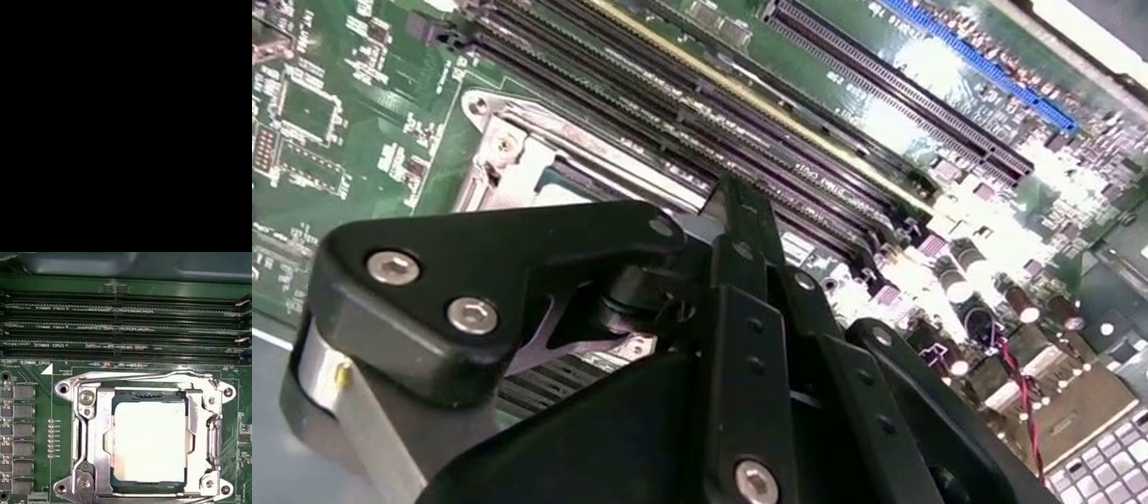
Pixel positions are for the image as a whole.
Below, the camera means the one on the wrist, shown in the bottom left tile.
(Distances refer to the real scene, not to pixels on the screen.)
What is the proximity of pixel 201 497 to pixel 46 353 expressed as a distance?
0.393 ft

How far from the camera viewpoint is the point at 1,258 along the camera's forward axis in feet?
0.517

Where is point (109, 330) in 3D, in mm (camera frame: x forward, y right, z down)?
(182, -10, -26)

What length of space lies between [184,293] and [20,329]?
9.5cm

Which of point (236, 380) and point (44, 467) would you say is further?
point (236, 380)

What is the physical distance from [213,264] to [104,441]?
0.109 m

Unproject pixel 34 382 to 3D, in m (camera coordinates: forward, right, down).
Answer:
(0.174, -0.051, 0.002)

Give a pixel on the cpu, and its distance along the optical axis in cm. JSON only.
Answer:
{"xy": [150, 441], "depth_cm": 17.7}

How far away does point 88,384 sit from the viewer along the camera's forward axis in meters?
0.178

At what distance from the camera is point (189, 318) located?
19.2 centimetres

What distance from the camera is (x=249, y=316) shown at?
0.622ft

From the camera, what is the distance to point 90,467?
0.173 m

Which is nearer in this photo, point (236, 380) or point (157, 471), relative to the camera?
point (157, 471)

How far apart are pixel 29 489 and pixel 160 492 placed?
0.073 meters

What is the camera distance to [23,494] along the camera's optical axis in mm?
162

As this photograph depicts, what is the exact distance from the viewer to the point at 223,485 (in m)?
0.190

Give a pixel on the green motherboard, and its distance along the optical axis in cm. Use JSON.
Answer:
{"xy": [36, 327], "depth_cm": 17.5}

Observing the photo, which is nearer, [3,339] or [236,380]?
[3,339]

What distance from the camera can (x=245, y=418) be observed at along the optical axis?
198 millimetres
